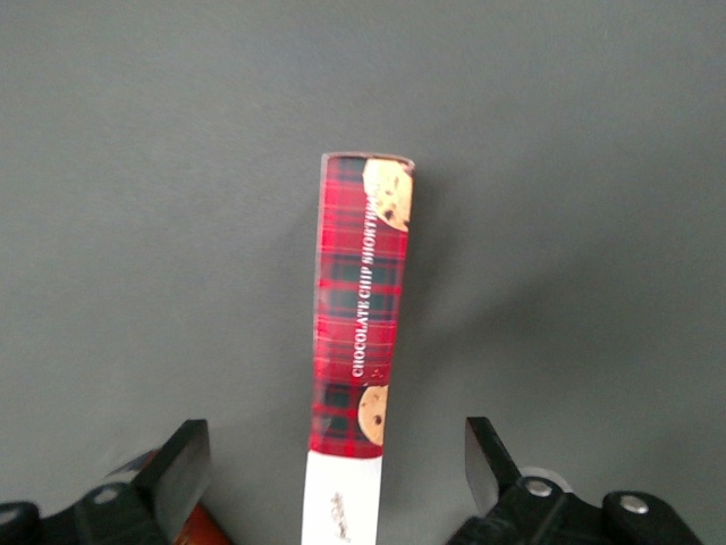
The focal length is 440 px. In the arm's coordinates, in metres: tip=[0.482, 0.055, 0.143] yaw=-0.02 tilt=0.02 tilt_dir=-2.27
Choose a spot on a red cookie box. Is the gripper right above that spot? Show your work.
Red cookie box: at (363, 307)
Where the gripper would land: (341, 371)
Gap right in the image: about 0.010 m
Gap up in the image: about 0.031 m
Image right, in the arm's axes = (cos(yaw), sin(yaw)) = (cos(-0.02), sin(-0.02)) = (1.000, -0.020)
Image up, in the arm's axes = (-sin(yaw), cos(yaw)) = (0.020, 1.000)
Move = gap right * image right + gap up * image up = 0.010 * (1.000, -0.020) + 0.031 * (0.020, 1.000) = (0.011, 0.031) m
Target = tip + move = (0.482, 0.055) + (0.011, 0.031) = (0.493, 0.086) m
Length of the move = sqrt(0.011^2 + 0.031^2) = 0.033 m
Lined up (within 0.02 m)? 0.033 >= 0.02, so no
